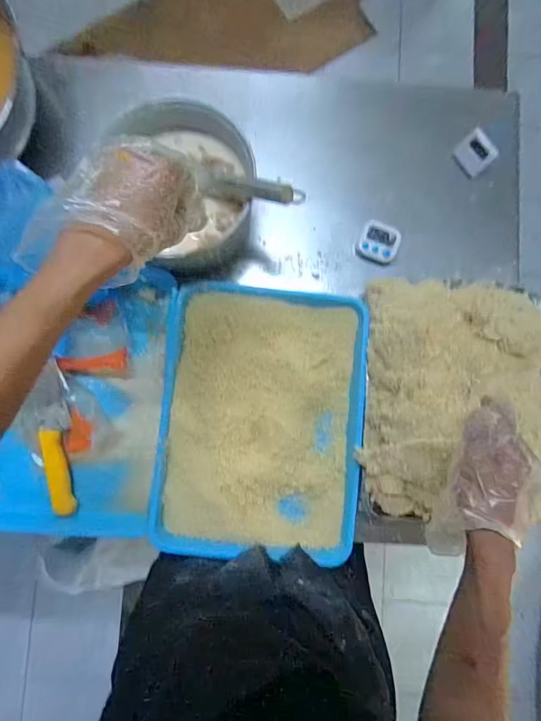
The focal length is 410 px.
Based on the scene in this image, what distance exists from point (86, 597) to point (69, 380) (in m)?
1.314

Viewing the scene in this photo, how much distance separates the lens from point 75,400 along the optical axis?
645 mm

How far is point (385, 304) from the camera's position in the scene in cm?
61.6

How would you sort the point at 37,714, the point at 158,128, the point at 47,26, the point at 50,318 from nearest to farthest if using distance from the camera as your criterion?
1. the point at 50,318
2. the point at 158,128
3. the point at 37,714
4. the point at 47,26

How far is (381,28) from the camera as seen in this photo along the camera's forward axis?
1746 millimetres

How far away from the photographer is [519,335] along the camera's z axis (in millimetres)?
593

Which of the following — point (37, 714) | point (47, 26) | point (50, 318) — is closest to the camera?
point (50, 318)

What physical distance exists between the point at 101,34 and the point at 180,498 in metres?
2.088

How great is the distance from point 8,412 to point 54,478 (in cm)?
34.7

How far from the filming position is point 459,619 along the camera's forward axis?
1.295 feet

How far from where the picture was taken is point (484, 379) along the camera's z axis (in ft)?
1.904

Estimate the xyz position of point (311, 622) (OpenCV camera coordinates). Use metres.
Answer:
(0.046, 0.293, 0.463)

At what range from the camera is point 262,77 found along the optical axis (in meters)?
0.768

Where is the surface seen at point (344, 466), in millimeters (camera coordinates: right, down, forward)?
(116, 167, 650)

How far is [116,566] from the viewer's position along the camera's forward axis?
1121mm

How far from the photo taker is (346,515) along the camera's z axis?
2.070ft

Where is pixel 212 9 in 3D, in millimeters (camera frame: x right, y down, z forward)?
(-248, -1496, 1765)

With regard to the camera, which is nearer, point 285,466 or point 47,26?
point 285,466

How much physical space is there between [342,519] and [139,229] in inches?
20.08

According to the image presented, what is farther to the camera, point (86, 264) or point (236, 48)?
point (236, 48)

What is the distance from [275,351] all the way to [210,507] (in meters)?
0.257

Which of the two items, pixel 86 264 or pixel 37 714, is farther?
pixel 37 714

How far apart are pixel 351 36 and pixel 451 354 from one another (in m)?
1.790
